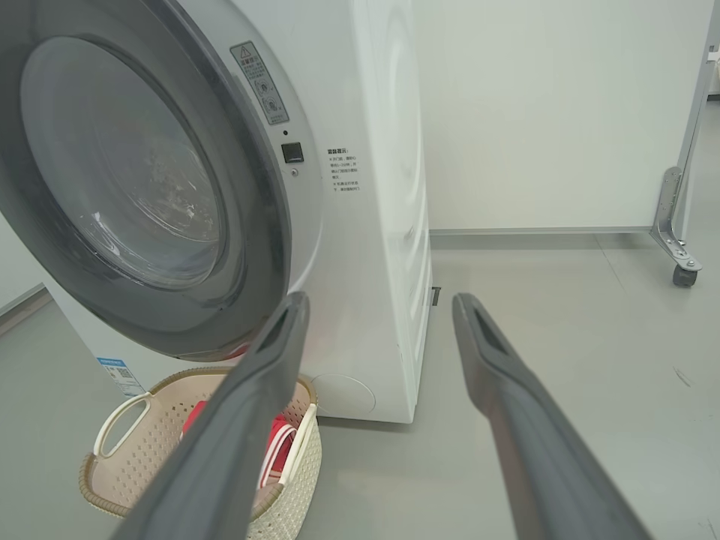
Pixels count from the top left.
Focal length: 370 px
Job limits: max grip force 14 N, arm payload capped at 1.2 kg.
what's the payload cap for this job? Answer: 1.2 kg
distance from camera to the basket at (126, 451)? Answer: About 52.5 centimeters.
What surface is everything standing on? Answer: A smooth grey floor
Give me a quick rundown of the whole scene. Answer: A white front-loading washing machine with a big dark round door stands on the left, with a beige basket holding red and white fabric in front of it. Two grey gripper fingers reach in from the bottom edge. Behind is a white panel on a metal frame with a caster foot at the right.
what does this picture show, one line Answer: A gripper's view of a white washing machine with a beige basket of red and white fabric on the floor in front of it.
